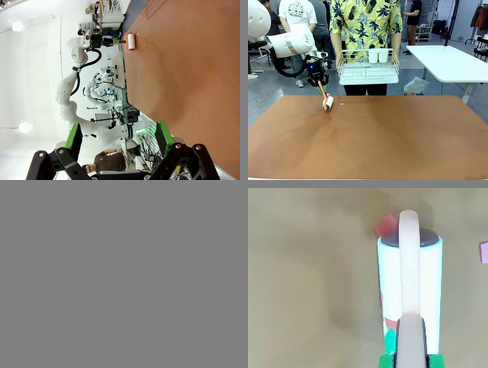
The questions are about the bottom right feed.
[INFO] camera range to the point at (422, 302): 18.4cm
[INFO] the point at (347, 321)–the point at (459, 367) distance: 13.2cm
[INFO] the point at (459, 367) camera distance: 28.9cm
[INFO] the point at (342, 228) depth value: 21.8cm
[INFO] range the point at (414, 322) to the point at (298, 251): 11.1cm
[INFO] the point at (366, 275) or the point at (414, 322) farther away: the point at (366, 275)
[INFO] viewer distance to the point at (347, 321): 25.2cm
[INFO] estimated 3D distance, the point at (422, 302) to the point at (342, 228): 8.2cm
